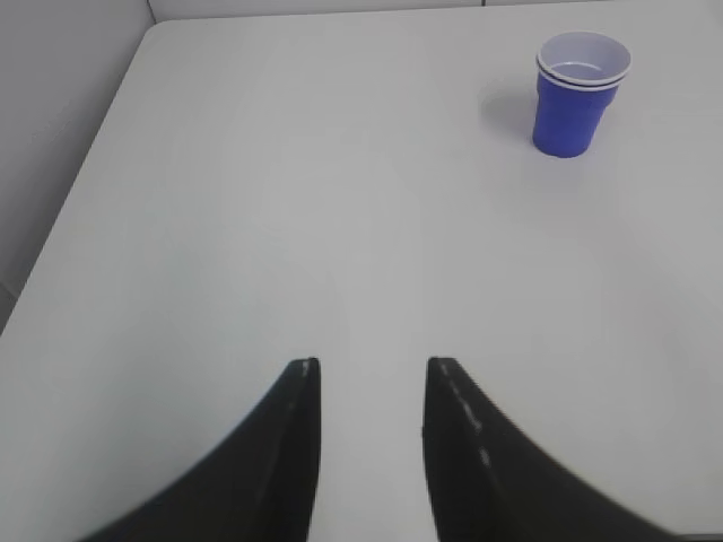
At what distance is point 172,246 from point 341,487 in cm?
23.8

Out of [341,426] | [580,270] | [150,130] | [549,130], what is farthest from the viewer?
[150,130]

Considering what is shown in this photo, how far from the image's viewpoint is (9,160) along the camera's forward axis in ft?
1.568

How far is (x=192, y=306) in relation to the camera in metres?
0.419

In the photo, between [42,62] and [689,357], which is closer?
[689,357]

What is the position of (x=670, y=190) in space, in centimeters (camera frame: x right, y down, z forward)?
(25.7, -5.2, 46.6)

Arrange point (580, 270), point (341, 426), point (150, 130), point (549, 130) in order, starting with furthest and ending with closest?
point (150, 130)
point (549, 130)
point (580, 270)
point (341, 426)

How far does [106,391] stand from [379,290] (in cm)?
20.0

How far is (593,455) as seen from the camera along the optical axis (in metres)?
0.336

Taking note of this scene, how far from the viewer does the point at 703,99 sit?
53.6 centimetres

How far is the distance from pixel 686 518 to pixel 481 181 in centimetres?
28.4

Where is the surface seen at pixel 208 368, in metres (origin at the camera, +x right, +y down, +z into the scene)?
(-0.106, 0.080, 0.385)

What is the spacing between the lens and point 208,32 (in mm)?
659

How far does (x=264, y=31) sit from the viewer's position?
0.655 m

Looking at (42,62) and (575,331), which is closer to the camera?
(575,331)

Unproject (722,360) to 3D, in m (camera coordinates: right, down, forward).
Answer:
(0.238, 0.071, 0.370)

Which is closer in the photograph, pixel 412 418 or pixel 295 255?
pixel 412 418

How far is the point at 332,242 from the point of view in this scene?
451 mm

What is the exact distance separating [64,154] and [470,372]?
0.435 meters

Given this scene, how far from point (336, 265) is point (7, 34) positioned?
337 millimetres

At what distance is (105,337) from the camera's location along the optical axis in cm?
40.5

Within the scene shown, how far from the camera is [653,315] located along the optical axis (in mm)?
394

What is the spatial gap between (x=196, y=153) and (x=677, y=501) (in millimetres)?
461
